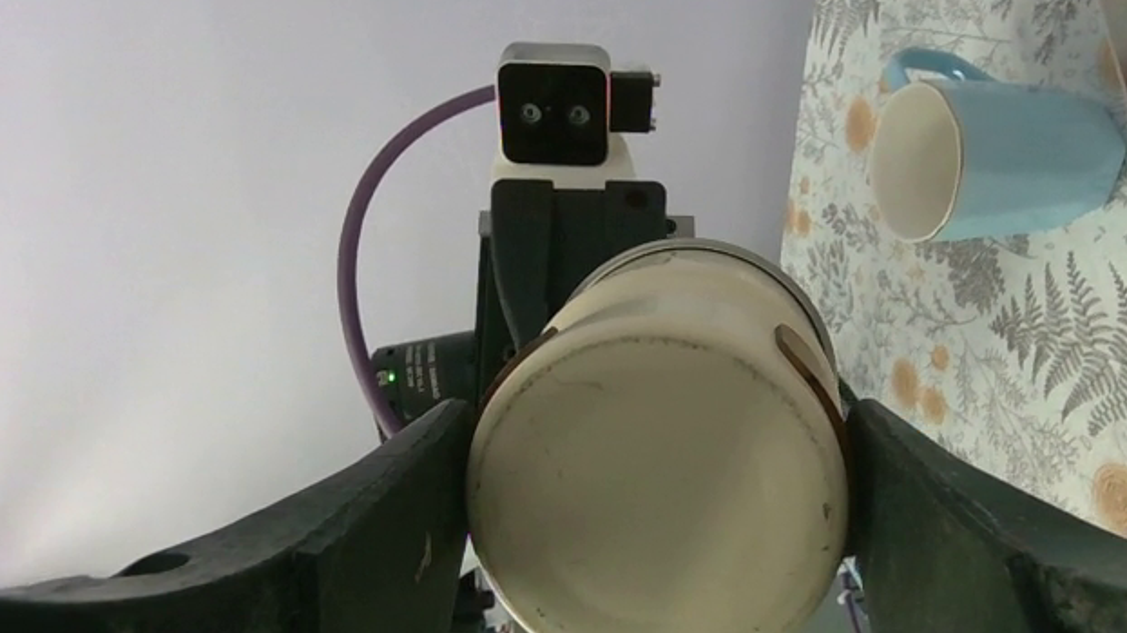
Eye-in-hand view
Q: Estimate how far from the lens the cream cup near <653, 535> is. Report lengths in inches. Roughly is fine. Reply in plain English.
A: The cream cup near <653, 535> appears at a camera distance of 5 in.
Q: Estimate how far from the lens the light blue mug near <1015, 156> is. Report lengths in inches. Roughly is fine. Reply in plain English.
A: The light blue mug near <1015, 156> appears at a camera distance of 15 in.
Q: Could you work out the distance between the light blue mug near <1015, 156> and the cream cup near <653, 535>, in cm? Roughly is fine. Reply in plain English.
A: The light blue mug near <1015, 156> and the cream cup near <653, 535> are 32 cm apart.
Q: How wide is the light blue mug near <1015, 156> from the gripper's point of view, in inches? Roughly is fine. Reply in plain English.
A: Measured across, the light blue mug near <1015, 156> comes to 3 in.
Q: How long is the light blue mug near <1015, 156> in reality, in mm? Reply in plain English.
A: The span of the light blue mug near <1015, 156> along its longest direction is 126 mm.
